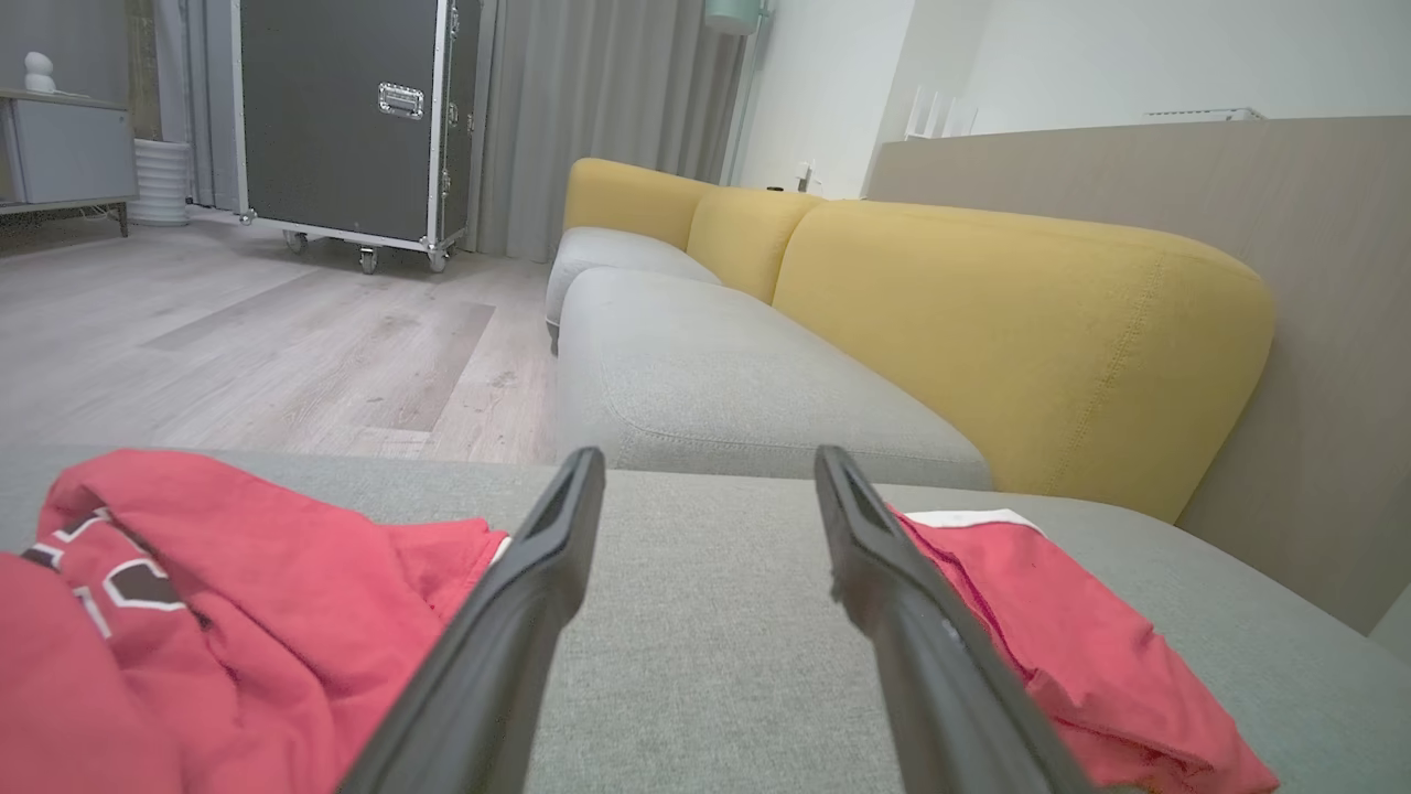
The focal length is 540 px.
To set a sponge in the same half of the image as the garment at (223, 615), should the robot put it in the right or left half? left
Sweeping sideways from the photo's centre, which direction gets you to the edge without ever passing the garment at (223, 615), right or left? right
